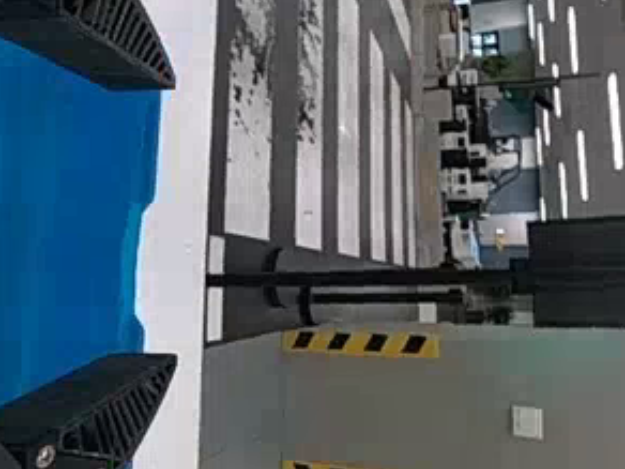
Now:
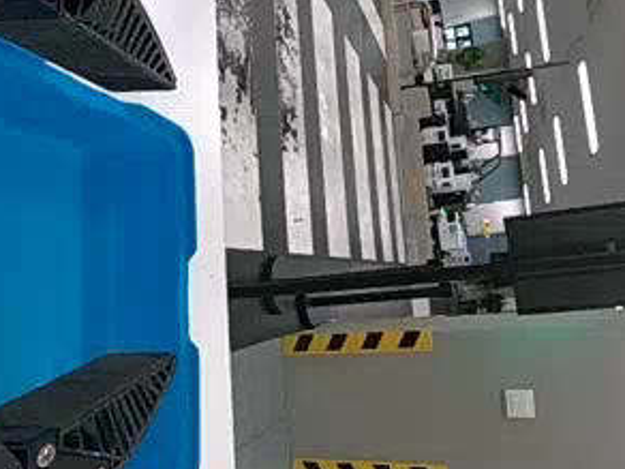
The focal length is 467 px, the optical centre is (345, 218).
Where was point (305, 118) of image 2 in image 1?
[323, 109]
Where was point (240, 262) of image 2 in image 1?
[244, 251]
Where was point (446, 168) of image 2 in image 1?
[463, 174]
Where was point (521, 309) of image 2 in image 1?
[537, 321]
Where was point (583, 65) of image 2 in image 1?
[613, 77]
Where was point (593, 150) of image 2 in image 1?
[618, 166]
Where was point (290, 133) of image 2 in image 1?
[306, 123]
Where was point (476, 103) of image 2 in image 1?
[498, 111]
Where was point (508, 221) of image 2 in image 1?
[531, 226]
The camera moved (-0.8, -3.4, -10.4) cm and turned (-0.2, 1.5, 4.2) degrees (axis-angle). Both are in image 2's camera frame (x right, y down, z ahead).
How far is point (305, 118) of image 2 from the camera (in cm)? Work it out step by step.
In image 1: (323, 109)
Lens distortion: small
Without the rotation = (323, 109) rotated by (0.2, -1.5, -4.2) degrees = (303, 109)
Parallax in y = 109 − 118 = -9 px, too small to triangulate
Estimated depth ≈ 325.0 cm
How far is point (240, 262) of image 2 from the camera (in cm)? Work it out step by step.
In image 1: (244, 251)
Lens distortion: small
Without the rotation = (244, 251) rotated by (0.2, -1.5, -4.2) degrees = (234, 257)
Parallax in x = 234 − 240 = -6 px, too small to triangulate
Estimated depth ≈ 218.4 cm
